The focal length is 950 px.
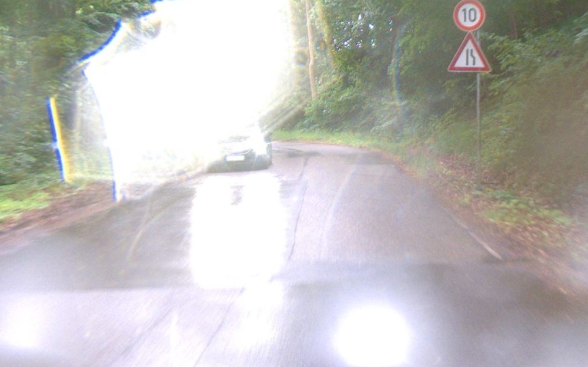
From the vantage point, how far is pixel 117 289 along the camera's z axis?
857 cm

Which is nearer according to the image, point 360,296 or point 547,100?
point 360,296

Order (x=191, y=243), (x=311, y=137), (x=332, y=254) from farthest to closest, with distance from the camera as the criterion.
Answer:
(x=311, y=137) > (x=191, y=243) > (x=332, y=254)

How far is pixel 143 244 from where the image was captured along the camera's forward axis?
37.6 ft

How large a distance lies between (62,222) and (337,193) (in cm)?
558

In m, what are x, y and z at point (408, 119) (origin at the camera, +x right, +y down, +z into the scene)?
(6.37, -3.37, 52.30)

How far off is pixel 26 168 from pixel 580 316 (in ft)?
50.1

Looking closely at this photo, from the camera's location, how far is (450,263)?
9.73 meters

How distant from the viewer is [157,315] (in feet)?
24.2

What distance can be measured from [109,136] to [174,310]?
27625 millimetres

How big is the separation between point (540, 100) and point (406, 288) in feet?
45.5

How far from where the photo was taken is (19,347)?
21.8 ft

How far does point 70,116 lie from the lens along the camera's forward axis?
31816 millimetres

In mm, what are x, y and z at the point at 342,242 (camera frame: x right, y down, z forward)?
(571, 659, 11204)

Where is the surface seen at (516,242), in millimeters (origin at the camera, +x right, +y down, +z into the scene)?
(2612, 670, 11072)

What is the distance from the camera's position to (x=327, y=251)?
35.2 ft

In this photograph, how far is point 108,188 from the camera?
68.1 feet

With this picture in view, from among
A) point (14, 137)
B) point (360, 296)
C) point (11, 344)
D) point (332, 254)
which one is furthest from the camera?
point (14, 137)

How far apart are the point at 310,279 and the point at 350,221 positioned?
471 cm

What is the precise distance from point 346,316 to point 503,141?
61.8 ft

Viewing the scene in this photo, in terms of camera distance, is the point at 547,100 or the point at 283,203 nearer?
the point at 283,203

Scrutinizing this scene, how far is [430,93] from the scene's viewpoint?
152 feet

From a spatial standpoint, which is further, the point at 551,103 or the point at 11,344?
the point at 551,103
